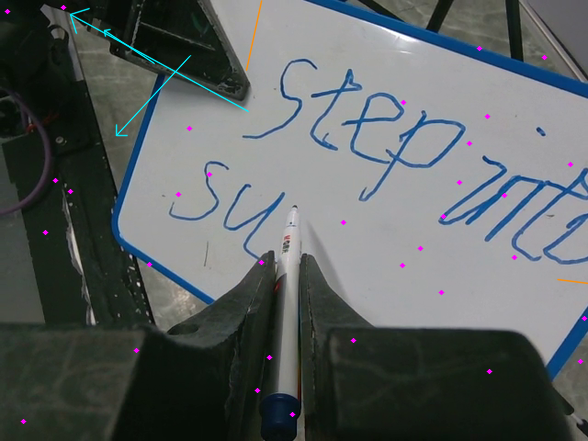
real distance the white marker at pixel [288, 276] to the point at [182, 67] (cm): 17.4
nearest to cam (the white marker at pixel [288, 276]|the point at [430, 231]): white marker at pixel [288, 276]
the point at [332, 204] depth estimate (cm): 22.5
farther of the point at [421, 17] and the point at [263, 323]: point at [421, 17]
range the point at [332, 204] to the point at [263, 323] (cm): 13.8
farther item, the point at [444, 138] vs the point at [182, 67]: point at [182, 67]
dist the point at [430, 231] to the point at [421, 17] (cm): 54.1
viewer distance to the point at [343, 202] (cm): 22.3
